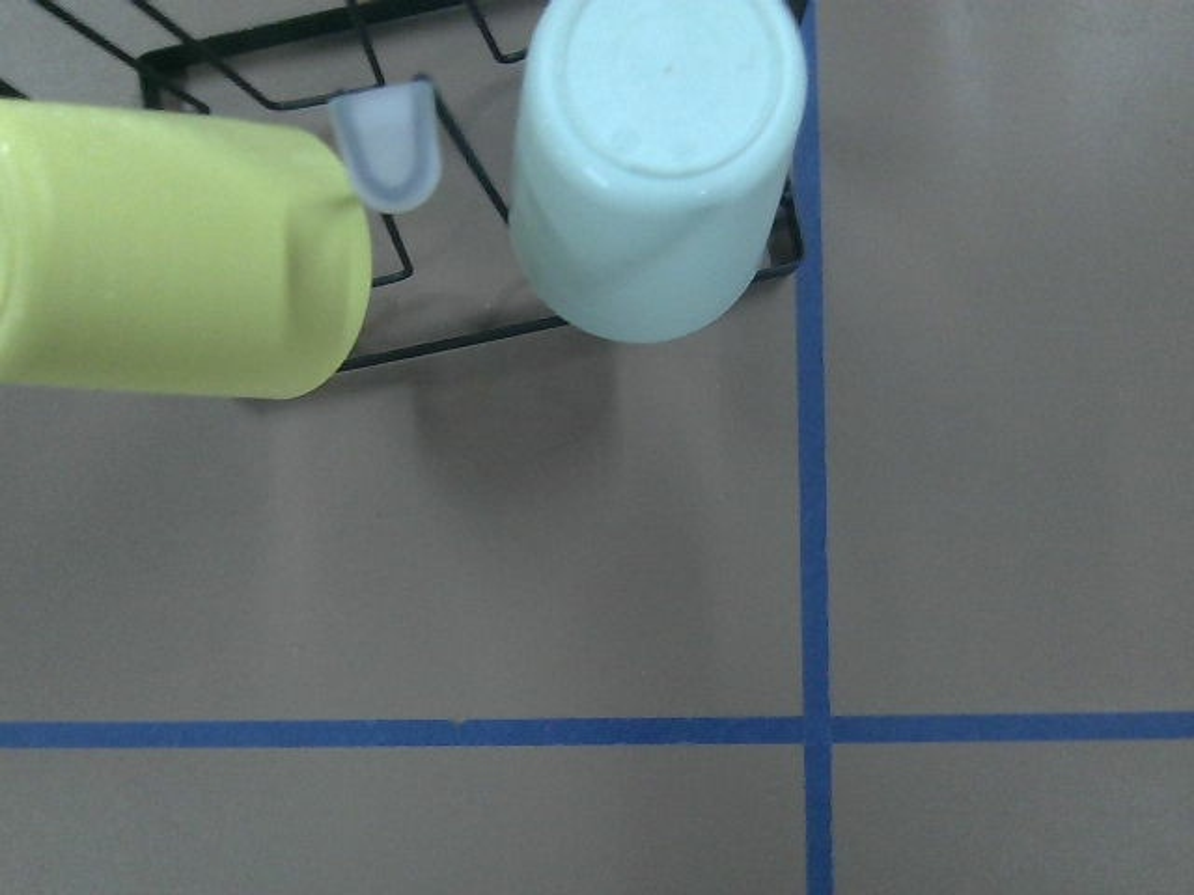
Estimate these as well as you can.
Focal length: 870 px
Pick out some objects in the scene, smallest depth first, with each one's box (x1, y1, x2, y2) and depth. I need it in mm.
light blue cup: [511, 0, 808, 343], 172 mm
yellow green cup: [0, 101, 371, 399], 187 mm
black wire dish rack: [0, 0, 804, 371], 338 mm

